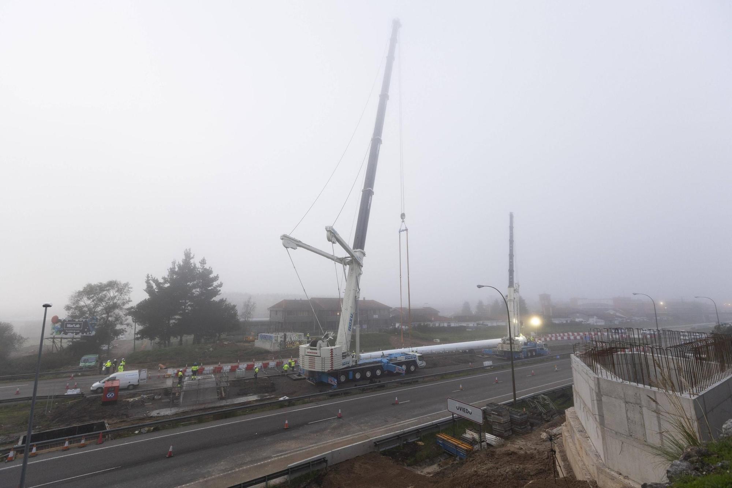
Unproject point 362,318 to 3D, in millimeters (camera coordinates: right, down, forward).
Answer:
(-630, 15117, 65562)

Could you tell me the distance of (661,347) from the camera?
8156 millimetres

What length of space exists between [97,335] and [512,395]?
48.0 meters

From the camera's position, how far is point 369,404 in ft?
65.5

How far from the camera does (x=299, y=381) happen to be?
84.5ft

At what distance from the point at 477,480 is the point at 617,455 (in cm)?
412

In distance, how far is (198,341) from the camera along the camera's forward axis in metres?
47.3

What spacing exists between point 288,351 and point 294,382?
1709 centimetres

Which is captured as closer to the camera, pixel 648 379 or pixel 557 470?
pixel 648 379

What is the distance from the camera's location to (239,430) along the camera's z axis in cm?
1573

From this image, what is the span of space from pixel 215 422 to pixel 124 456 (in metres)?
4.37

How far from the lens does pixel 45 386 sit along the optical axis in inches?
1071

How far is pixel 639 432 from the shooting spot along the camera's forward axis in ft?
24.8

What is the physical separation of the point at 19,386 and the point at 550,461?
41096 mm

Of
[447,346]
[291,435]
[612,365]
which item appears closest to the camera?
[612,365]

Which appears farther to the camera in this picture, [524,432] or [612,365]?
[524,432]

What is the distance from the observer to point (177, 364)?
35.8 m

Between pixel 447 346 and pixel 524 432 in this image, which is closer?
pixel 524 432

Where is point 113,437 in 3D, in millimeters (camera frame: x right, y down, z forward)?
(-11798, 9022, 15117)

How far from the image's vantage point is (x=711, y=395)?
25.8ft

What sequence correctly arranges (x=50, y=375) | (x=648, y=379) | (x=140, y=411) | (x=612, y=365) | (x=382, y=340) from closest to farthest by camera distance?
1. (x=648, y=379)
2. (x=612, y=365)
3. (x=140, y=411)
4. (x=50, y=375)
5. (x=382, y=340)

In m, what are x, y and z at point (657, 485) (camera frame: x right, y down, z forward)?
(4.71, 3.89, 5.23)

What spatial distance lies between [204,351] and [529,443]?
123 feet
